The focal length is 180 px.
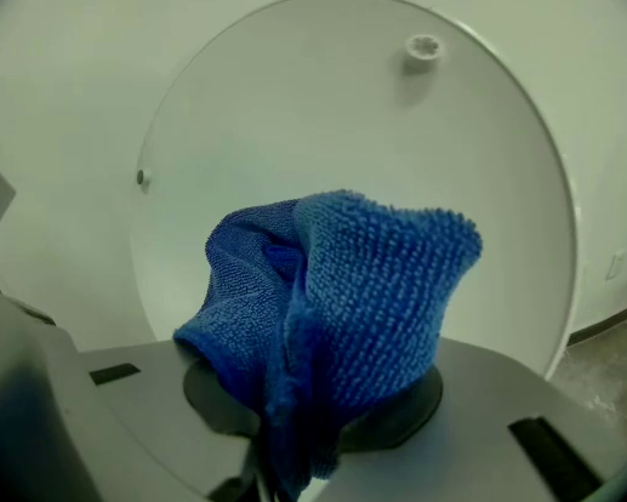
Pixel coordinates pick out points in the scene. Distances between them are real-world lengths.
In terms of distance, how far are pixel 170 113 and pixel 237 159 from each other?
0.108m

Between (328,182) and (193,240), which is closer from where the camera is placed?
(328,182)

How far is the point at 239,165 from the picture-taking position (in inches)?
4.59

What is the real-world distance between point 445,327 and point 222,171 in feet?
0.656

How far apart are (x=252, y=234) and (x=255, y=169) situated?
4.5cm

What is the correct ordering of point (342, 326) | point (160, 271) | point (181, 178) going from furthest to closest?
point (160, 271) > point (181, 178) > point (342, 326)

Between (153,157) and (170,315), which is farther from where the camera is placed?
(170,315)

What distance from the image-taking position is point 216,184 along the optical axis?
0.426 ft

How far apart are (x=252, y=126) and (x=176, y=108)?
103mm

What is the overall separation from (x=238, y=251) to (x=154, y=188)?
0.508 feet

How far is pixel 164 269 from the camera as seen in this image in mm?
195

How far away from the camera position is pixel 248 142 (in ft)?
0.355

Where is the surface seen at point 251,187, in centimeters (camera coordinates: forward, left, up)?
(11.8, 4.3, 4.4)

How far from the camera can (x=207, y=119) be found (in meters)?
0.114

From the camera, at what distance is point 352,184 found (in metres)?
0.092

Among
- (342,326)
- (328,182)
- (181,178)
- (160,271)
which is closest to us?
(342,326)

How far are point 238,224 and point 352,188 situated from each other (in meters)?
0.072

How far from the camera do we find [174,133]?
12.9cm

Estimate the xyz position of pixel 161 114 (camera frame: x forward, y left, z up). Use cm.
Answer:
(12.3, 15.6, 13.3)

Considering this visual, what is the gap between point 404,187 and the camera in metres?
0.081

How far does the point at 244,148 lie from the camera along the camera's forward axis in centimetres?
11.1

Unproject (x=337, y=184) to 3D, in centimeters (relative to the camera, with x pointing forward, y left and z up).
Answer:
(9.5, -1.3, 3.6)

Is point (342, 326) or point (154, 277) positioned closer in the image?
point (342, 326)
